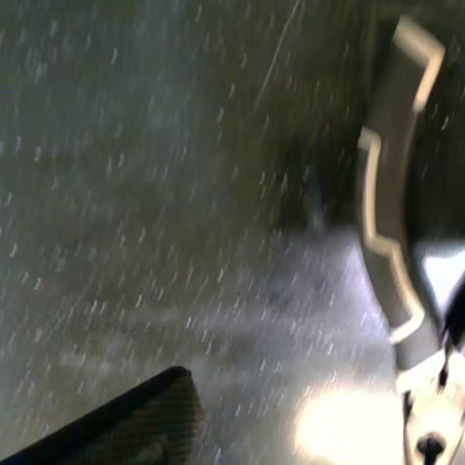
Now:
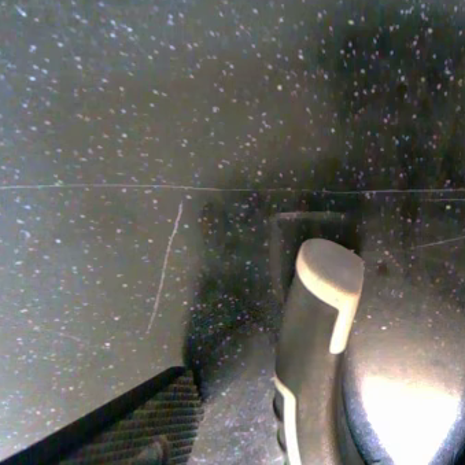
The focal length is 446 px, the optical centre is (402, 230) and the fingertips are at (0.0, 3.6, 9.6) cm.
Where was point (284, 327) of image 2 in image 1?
[377, 89]
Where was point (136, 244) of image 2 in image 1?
[259, 25]
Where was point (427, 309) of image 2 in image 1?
out of view
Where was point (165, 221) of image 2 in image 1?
[286, 1]
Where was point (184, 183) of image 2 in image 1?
out of view
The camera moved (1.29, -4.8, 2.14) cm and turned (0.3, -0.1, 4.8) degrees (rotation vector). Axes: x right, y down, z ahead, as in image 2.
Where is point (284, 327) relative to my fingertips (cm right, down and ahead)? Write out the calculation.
Same point in image 1: (377, 89)
Lens distortion: small
Without the rotation = (377, 89) rotated by (-0.3, 0.1, -4.8) degrees = (366, 94)
Disparity in y = 94 − 327 = -233 px
Pixels from centre = 94 − 230 = -136 px
Depth = (focal length × move down − pixels from centre × move ahead) / disparity = (446 × (-4.8) − (-136) × 2.14) / (-233) = (-2140.8 − (-291.04)) / (-233) = -1849.76 / (-233) = 7.9 cm
Right of the camera = (x − centre x) × depth / focal length = (284 − 402) × 7.9 / 446 = -2.1 cm
Down from the camera = (y − centre y) × depth / focal length = (327 − 230) × 7.9 / 446 = 1.7 cm
Offset = (right, down, depth) − fingertips = (-2.1, 1.7, 7.9) − (0.0, 3.6, 9.6) = (-2.1, -1.9, -1.7) cm
Would the fingertips close on that exact spot? no
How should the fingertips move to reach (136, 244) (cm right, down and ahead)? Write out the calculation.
Same point in image 1: (259, 25)
Lens distortion: small
Without the rotation = (259, 25) rotated by (-0.3, 0.1, -4.8) degrees = (244, 41)
Disparity in y = 41 − 244 = -203 px
Pixels from centre = 41 − 230 = -189 px
Depth = (focal length × move down − pixels from centre × move ahead) / disparity = (446 × (-4.8) − (-189) × 2.14) / (-203) = (-2140.8 − (-404.46)) / (-203) = -1736.34 / (-203) = 8.6 cm
Right of the camera = (x − centre x) × depth / focal length = (136 − 402) × 8.6 / 446 = -5.1 cm
Down from the camera = (y − centre y) × depth / focal length = (244 − 230) × 8.6 / 446 = 0.3 cm
Offset = (right, down, depth) − fingertips = (-5.1, 0.3, 8.6) − (0.0, 3.6, 9.6) = (-5.1, -3.3, -1.0) cm
Would the fingertips close on that exact spot? no
